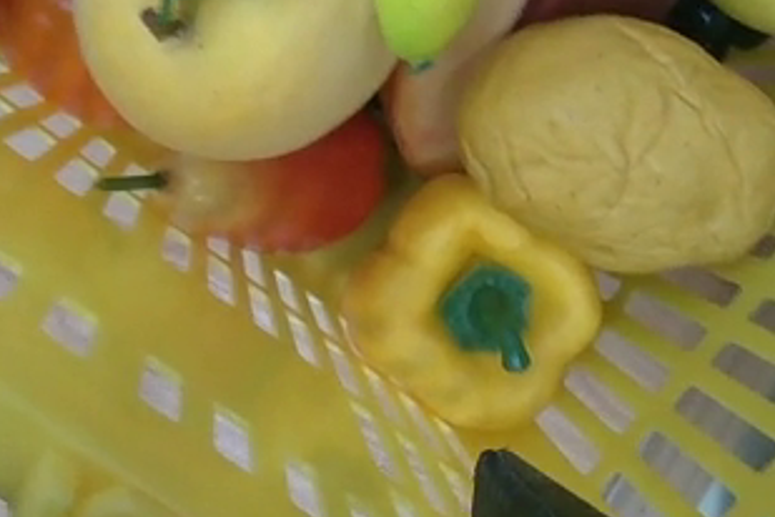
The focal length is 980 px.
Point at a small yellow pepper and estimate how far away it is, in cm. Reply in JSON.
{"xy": [470, 312], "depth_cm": 26.4}
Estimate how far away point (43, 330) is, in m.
0.149
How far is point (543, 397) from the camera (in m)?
0.271
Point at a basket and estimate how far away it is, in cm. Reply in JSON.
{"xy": [237, 503], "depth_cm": 14.4}
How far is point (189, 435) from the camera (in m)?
0.154
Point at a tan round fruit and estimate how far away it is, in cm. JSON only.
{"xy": [610, 136], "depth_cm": 22.4}
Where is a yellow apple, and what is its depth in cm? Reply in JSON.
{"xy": [259, 63], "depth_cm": 19.9}
